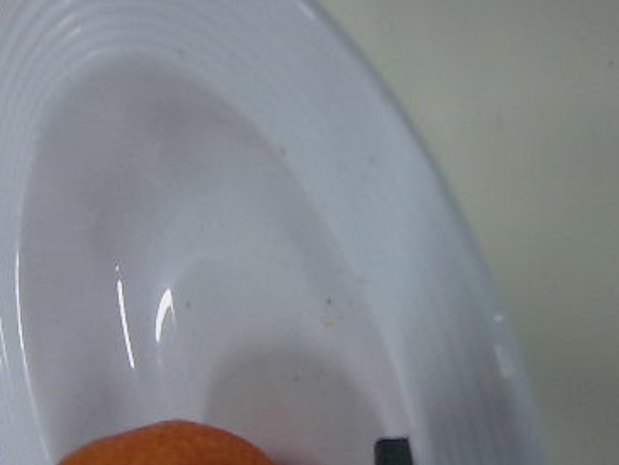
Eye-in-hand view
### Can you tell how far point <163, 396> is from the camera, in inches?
9.1 inches from the camera.

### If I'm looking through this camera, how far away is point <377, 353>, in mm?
That's 169 millimetres.

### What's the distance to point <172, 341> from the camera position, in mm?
Approximately 226 millimetres.

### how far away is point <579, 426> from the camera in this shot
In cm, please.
Roughly 20.5 centimetres from the viewpoint.

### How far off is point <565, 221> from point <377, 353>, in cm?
The distance is about 6.8 centimetres.

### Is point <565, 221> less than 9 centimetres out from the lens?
No

